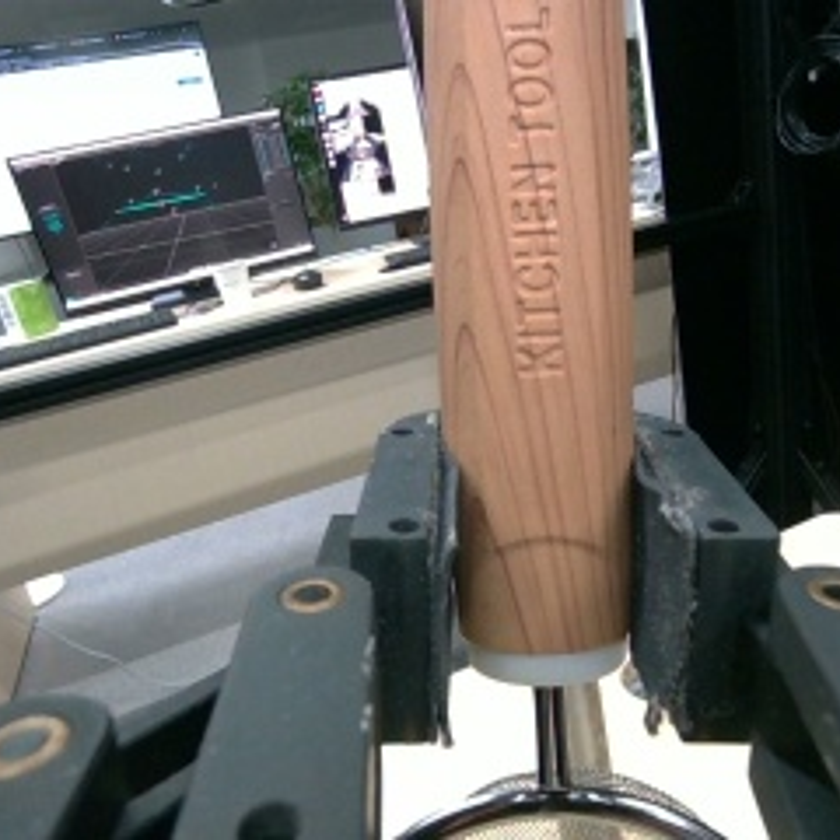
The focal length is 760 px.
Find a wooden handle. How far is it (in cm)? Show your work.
Location: (526, 61)
Edge pixels: (442, 330), (631, 324)
Span in the image = √((631 - 442)² + (330 - 324)²) = 189 px
Physical span ≈ 2.3 cm
Distance from the camera = focal length × physical span / span in the image = 760 × 2.3 / 189 = 9.2 cm
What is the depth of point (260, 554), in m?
2.379
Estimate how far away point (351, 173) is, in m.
2.150
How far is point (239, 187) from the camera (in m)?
2.020
